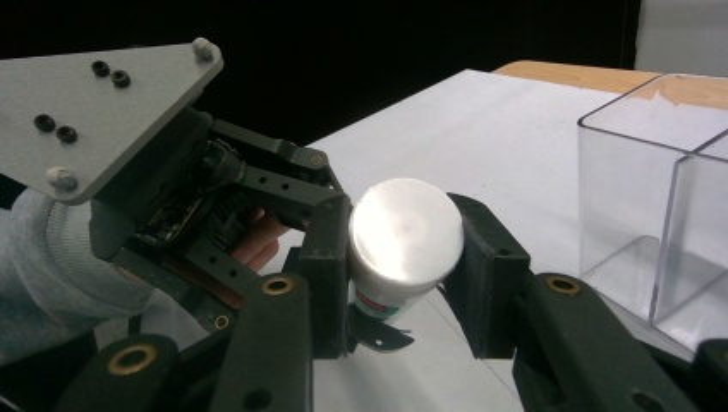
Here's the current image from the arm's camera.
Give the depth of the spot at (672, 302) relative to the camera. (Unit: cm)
Somewhere near 16.6 centimeters.

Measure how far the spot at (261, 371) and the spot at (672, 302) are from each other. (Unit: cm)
Close to 19.3 centimeters.

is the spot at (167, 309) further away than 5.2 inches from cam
Yes

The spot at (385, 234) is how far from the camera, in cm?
It's roughly 8.5 centimeters from the lens.

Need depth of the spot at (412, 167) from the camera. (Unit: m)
The depth is 0.384 meters.

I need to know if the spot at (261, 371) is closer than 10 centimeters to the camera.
Yes

